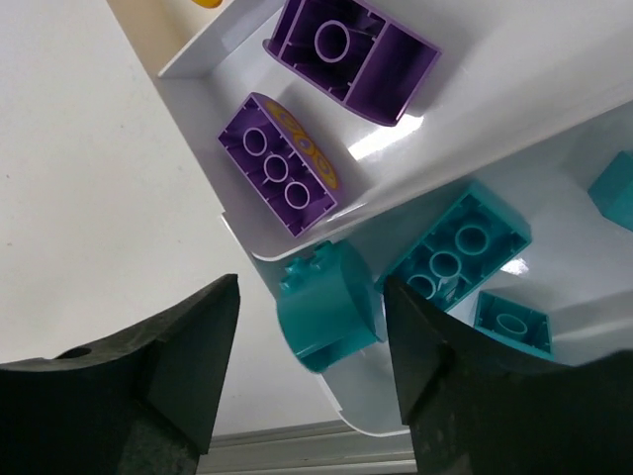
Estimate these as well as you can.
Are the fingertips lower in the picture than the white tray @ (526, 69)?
Yes.

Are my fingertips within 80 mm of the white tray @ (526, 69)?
No.

